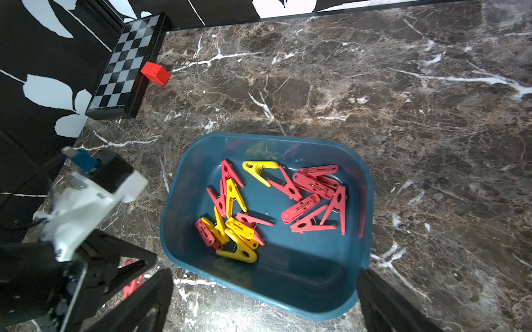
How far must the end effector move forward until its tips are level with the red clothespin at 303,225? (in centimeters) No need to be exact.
13
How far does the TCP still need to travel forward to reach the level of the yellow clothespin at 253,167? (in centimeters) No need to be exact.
20
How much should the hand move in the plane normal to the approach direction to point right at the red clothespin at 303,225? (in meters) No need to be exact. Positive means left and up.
(-0.05, -0.09)
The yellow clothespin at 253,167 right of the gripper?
No.
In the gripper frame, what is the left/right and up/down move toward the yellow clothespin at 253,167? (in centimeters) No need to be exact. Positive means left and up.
(2, -4)
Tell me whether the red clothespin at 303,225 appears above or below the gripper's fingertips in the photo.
Above.
